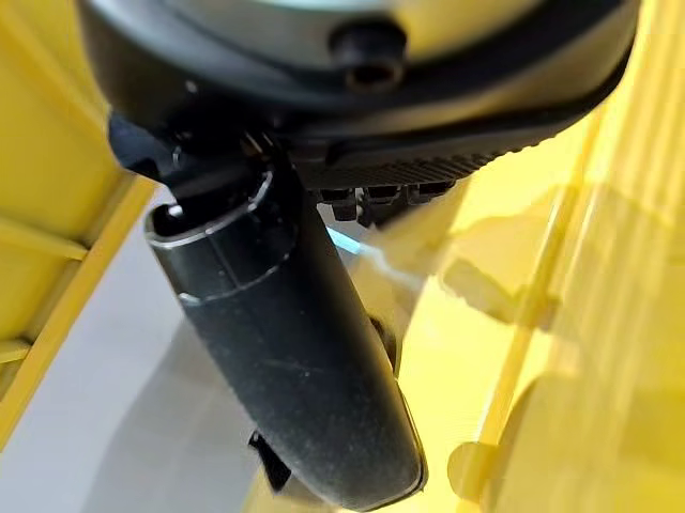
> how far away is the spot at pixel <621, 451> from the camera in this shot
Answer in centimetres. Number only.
12.0
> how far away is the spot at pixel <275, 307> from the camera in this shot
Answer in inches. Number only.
2.5
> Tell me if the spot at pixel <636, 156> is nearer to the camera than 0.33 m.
Yes
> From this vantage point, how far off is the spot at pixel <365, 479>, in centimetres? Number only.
9.1
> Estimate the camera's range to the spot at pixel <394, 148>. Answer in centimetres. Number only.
6.4
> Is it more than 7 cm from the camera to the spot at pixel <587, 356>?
Yes
